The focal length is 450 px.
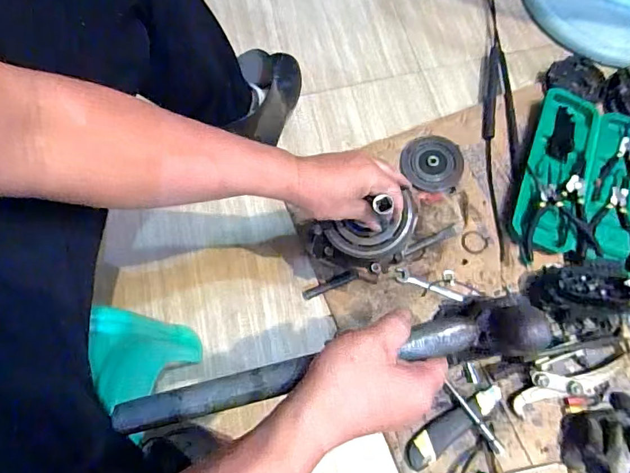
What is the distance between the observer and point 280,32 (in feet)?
2.929

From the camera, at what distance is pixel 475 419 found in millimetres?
621

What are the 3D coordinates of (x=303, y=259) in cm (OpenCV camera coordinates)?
(-1.9, 3.8, 73.0)

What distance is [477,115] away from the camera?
82.6 centimetres

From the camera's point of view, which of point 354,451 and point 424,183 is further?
point 424,183

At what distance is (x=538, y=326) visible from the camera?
30.1cm

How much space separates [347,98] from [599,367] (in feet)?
1.957

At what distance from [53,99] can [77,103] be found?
0.015 metres

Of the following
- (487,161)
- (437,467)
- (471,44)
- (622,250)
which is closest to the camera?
(437,467)

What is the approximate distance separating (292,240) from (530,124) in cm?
48.2

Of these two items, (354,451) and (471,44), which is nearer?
(354,451)

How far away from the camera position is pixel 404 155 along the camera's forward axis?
30.51 inches

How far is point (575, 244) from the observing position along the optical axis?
71.0 centimetres

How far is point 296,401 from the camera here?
11.47 inches

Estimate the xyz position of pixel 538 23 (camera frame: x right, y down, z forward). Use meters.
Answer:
(0.457, -0.435, 0.920)

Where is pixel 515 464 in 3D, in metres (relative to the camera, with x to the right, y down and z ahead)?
(0.271, 0.308, 0.608)

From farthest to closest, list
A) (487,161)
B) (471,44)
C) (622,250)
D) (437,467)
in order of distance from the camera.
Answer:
(471,44) > (487,161) > (622,250) > (437,467)

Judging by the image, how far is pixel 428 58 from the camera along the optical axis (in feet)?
2.926

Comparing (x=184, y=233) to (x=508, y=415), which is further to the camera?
(x=184, y=233)

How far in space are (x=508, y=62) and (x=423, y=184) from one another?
33.6 centimetres

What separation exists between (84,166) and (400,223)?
13.27 inches

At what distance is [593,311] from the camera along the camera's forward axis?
0.626 metres

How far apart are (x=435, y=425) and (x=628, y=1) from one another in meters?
0.908
